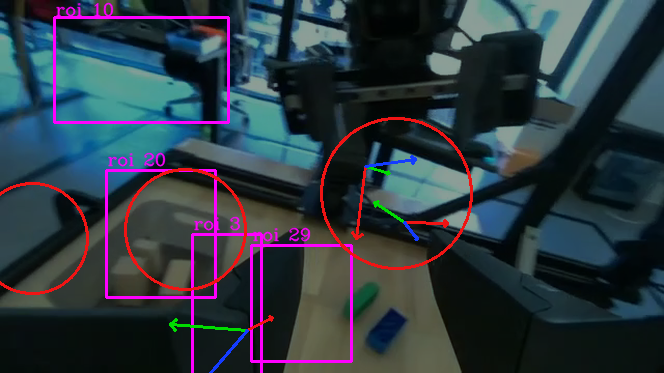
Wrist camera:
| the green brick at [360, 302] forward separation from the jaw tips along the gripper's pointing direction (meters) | 0.332 |
